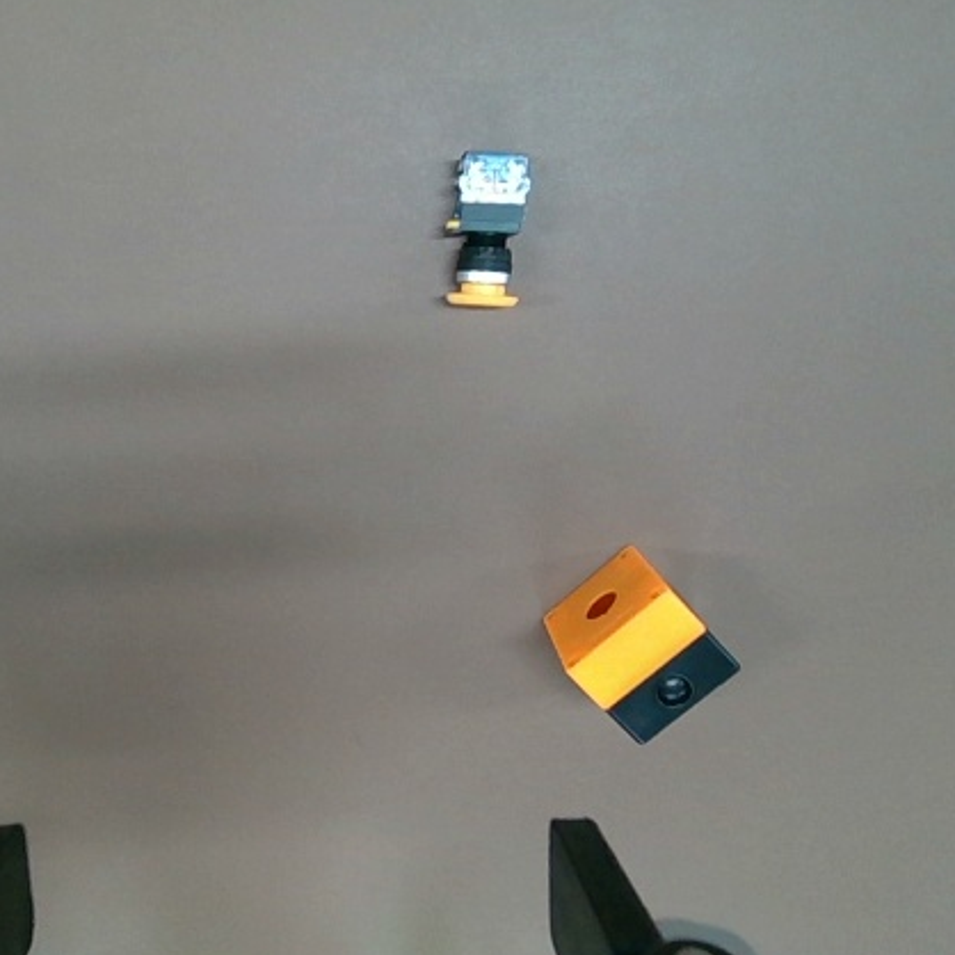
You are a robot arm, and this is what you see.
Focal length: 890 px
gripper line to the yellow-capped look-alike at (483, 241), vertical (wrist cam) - Up by 16.8 cm.
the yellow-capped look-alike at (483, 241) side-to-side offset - Right by 8.5 cm.
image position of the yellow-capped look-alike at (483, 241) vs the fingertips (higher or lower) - Higher.
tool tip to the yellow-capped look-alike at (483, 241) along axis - 32.2 cm.
